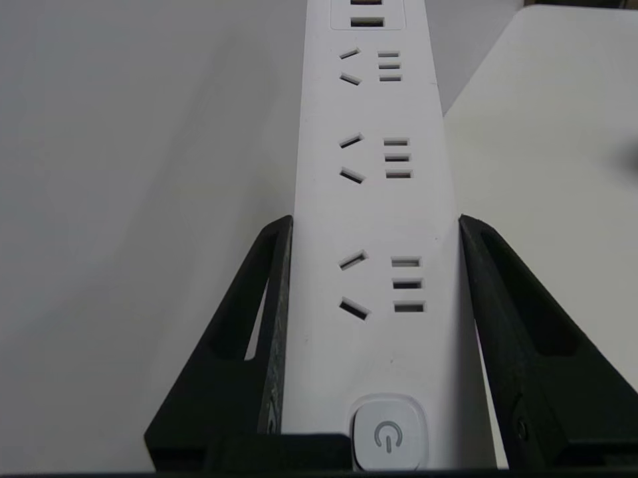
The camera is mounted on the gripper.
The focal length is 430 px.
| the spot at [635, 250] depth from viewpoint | 37.2 cm |
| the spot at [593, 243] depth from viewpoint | 38.6 cm |
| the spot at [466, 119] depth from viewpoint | 51.9 cm |
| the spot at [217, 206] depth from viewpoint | 29.4 cm |
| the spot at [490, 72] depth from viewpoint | 55.6 cm |
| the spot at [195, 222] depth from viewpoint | 28.6 cm |
